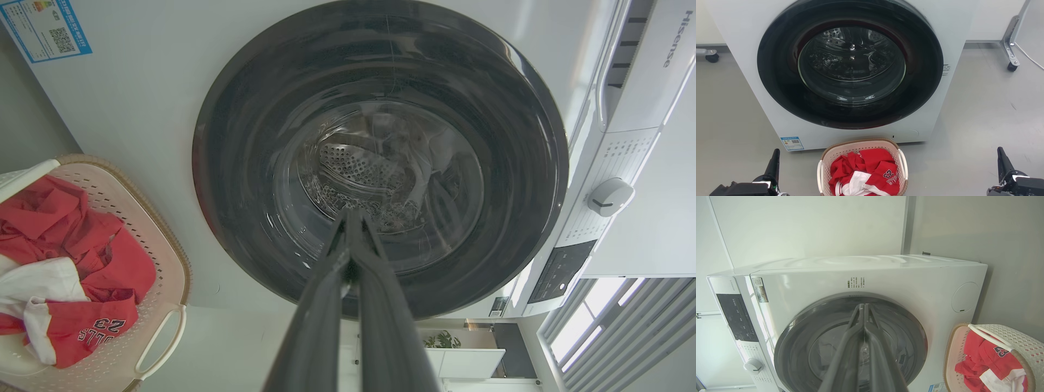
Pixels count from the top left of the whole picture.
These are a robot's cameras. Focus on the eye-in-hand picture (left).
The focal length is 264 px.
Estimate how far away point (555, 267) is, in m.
0.444
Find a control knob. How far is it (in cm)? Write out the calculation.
Position in the image: (610, 197)
Endpoints: (595, 210), (626, 183)
Size in the image = √((626 - 595)² + (210 - 183)²) = 41 px
Real size ≈ 5.3 cm
Depth = focal length × real size / size in the image = 264 × 5.3 / 41 = 34.1 cm
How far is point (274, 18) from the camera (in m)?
0.264
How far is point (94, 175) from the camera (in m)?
0.334
